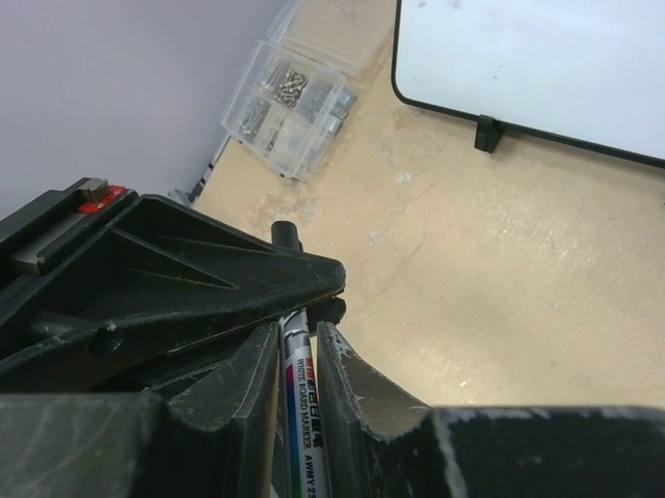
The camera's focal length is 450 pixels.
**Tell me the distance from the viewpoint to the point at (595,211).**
35.7 cm.

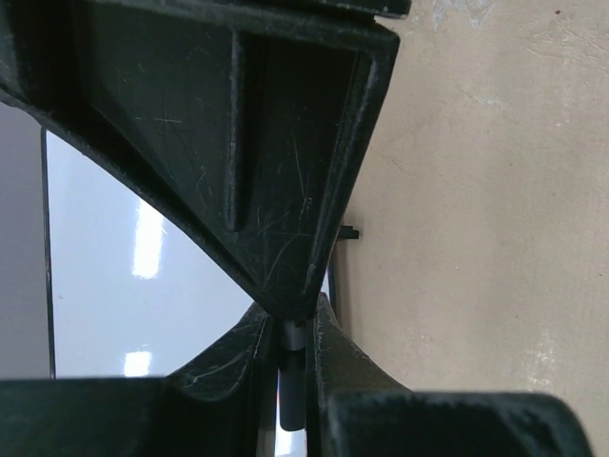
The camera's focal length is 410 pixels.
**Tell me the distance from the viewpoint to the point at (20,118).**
51.6 cm.

